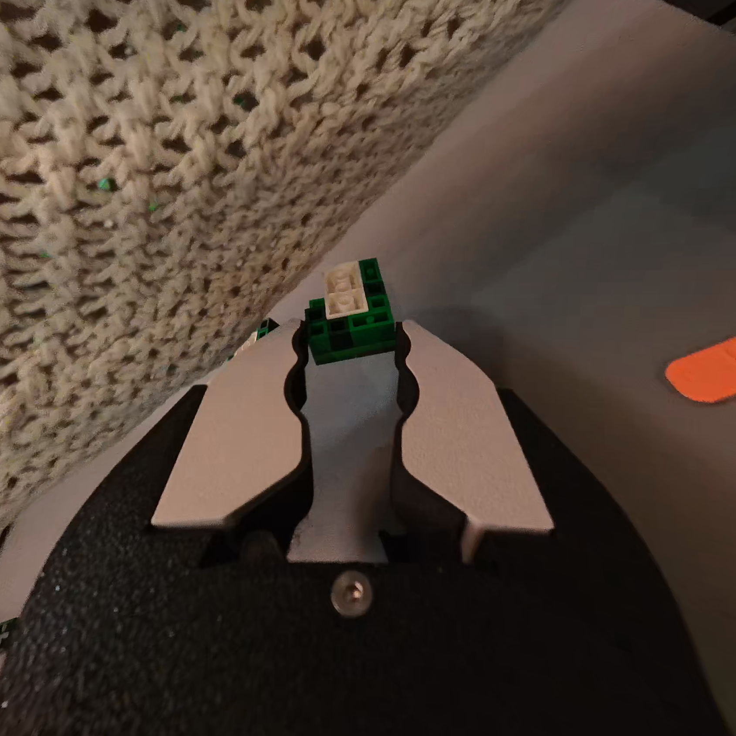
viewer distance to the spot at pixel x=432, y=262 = 19.4 cm.
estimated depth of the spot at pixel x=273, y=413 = 8.4 cm.
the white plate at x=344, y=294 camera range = 13.6 cm.
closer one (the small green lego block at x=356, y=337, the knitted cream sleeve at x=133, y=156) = The knitted cream sleeve.
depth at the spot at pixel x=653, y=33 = 19.3 cm.
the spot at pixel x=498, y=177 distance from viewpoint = 20.0 cm.
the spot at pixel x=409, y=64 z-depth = 7.5 cm.
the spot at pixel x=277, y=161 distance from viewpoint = 7.3 cm.
